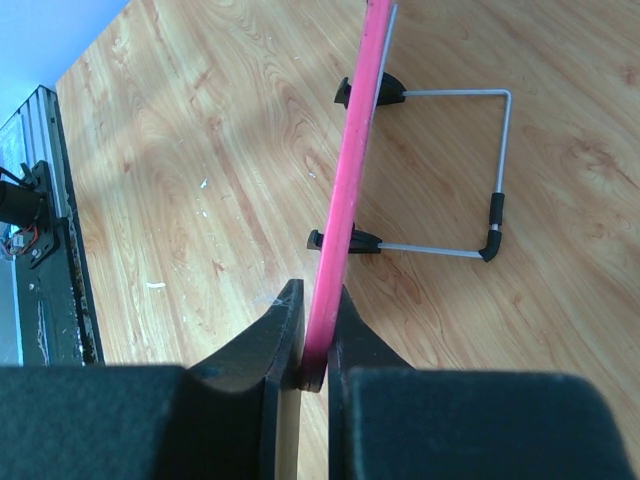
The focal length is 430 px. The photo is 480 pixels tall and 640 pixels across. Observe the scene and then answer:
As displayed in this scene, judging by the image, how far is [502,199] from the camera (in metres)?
0.340

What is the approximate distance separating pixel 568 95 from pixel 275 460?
376 mm

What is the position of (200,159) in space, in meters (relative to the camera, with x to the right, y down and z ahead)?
(-0.153, -0.103, 0.557)

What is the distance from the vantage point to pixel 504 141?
35.4cm

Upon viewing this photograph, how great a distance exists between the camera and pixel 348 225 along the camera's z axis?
3.79 inches

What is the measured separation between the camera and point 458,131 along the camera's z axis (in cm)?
38.1

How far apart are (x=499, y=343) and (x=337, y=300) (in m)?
0.263

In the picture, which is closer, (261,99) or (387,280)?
(387,280)

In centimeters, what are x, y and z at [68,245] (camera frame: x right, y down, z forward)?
(-37.6, 0.8, 65.4)

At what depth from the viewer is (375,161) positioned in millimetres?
418

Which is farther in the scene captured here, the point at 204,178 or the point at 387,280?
the point at 204,178

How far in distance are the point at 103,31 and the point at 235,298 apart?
643mm

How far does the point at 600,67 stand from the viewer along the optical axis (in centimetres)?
33.1

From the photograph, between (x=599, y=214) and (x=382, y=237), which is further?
(x=382, y=237)

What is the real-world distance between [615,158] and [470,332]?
0.169m

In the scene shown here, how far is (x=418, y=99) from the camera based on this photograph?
0.411 meters

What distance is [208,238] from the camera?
1.669 ft
